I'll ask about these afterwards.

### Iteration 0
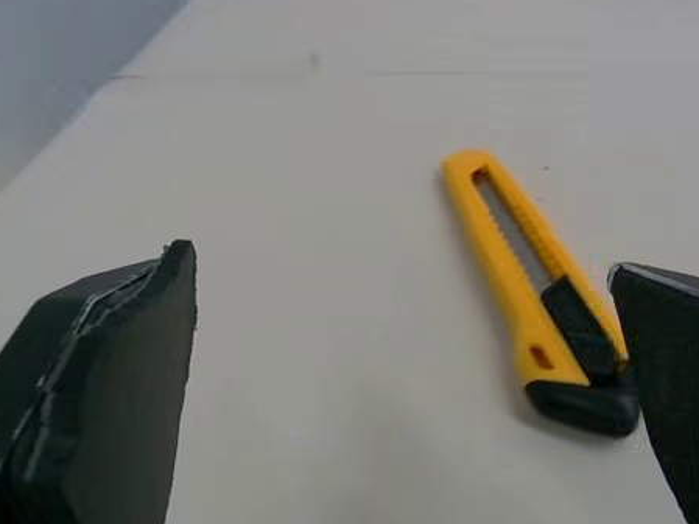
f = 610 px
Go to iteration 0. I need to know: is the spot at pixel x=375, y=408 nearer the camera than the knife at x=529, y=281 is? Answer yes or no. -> Yes.

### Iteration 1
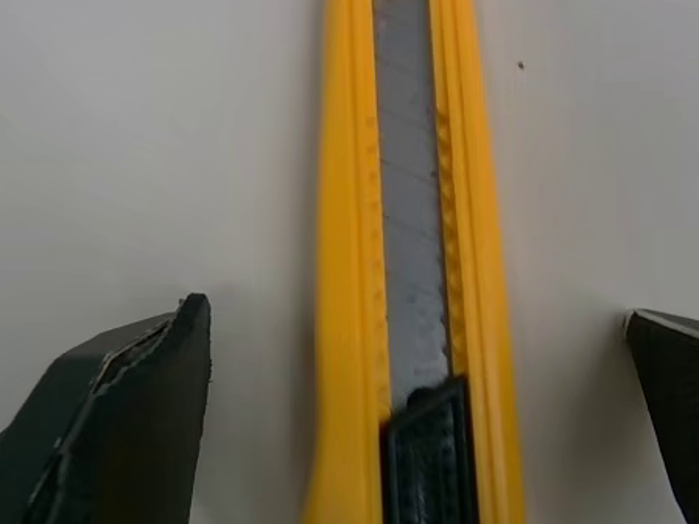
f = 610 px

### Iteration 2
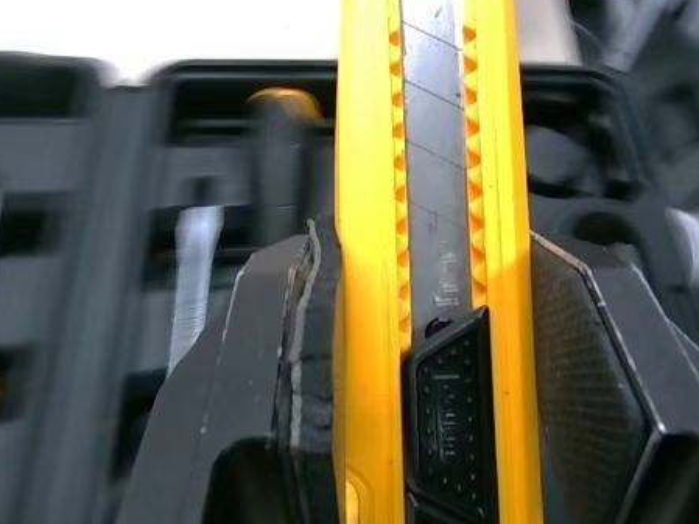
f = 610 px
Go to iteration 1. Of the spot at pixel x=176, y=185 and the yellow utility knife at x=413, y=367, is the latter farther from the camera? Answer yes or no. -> No.
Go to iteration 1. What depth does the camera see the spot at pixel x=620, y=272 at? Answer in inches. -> The depth is 3.8 in.
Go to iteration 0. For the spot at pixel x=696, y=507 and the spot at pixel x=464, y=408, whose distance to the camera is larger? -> The spot at pixel x=464, y=408, by depth.
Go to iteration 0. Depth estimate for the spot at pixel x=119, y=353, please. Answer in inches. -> It's roughly 2.6 in from the lens.
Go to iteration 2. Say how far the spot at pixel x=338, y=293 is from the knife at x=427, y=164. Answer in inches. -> roughly 1.1 in
